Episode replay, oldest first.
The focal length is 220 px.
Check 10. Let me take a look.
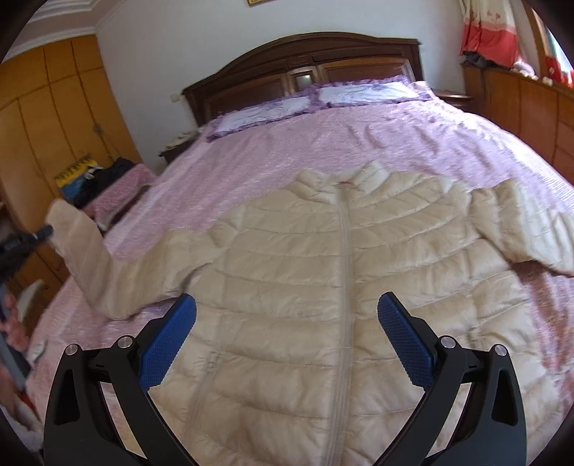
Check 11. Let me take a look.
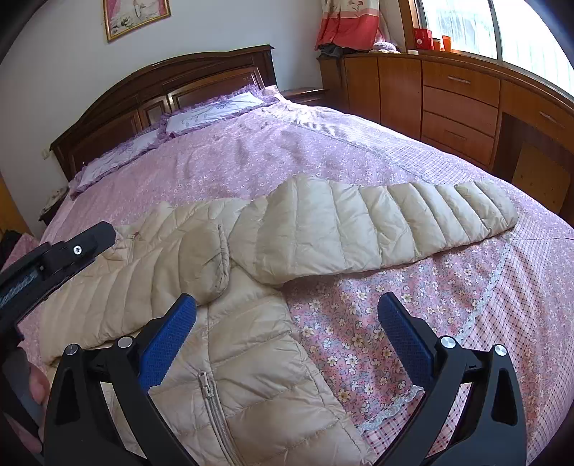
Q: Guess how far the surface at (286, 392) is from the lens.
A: 13.6 centimetres.
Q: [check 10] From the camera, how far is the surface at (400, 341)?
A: 7.9 centimetres.
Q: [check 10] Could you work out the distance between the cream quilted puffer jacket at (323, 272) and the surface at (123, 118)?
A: 272.4 centimetres.
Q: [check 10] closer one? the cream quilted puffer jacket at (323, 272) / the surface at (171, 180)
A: The cream quilted puffer jacket at (323, 272).
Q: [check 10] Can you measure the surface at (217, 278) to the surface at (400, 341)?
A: 24.3 centimetres.
